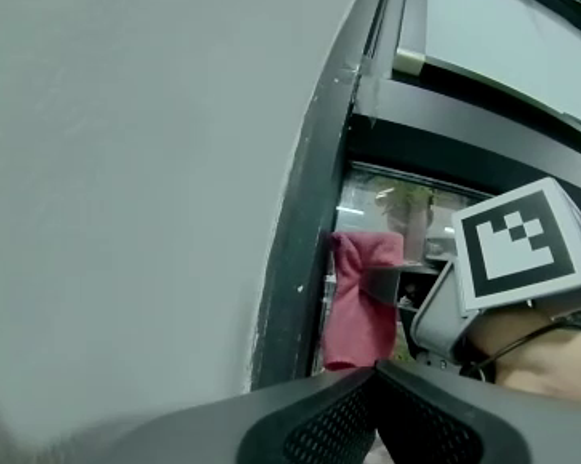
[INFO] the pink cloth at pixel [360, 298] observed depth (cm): 22
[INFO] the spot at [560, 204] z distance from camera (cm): 7
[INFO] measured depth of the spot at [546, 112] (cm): 17
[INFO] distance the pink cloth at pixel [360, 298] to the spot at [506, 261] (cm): 15
